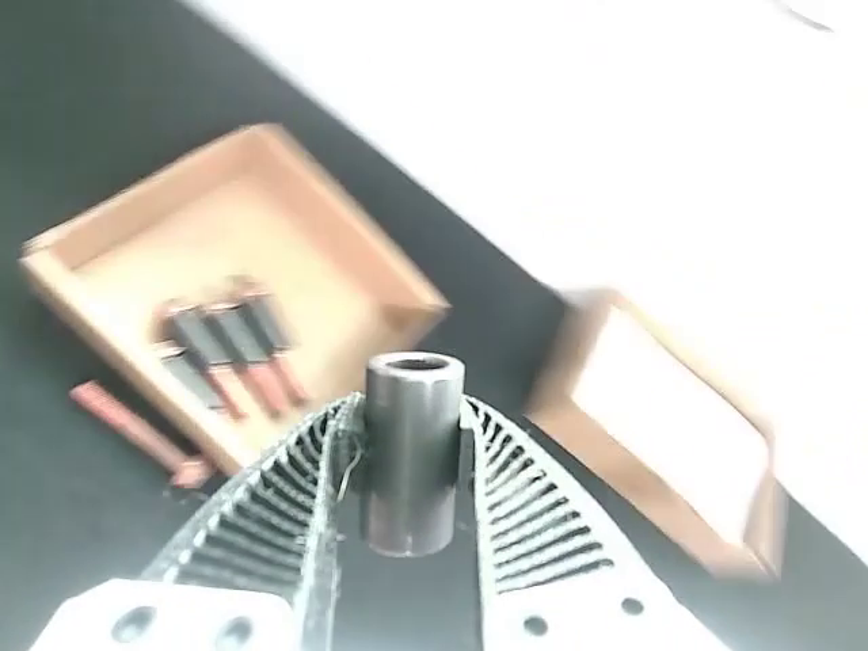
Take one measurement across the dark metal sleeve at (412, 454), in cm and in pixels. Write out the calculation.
Physical size ≈ 2.0 cm
Endpoints: (364, 450), (460, 458)
Size in the image = sqrt((460 - 364)^2 + (458 - 450)^2) = 96 px
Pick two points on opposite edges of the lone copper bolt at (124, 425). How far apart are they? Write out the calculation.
Physical size ≈ 8.1 cm
Endpoints: (72, 389), (203, 481)
Size in the image = sqrt((203 - 72)^2 + (481 - 389)^2) = 160 px
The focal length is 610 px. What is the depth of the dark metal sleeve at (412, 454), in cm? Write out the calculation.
Distance = focal length * physical size / size in the image = 610 * 2.0 / 96 = 12.7 cm
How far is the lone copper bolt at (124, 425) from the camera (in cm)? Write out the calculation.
Distance = focal length * physical size / size in the image = 610 * 8.1 / 160 = 30.9 cm
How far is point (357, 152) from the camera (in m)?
0.462
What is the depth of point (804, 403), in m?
0.511
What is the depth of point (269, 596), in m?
0.080
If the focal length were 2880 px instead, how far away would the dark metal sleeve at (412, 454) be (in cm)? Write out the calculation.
Distance = focal length * physical size / size in the image = 2880 * 2.0 / 96 = 60.0 cm
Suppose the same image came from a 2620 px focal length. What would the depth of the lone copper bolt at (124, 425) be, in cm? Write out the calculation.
Distance = focal length * physical size / size in the image = 2620 * 8.1 / 160 = 132.6 cm
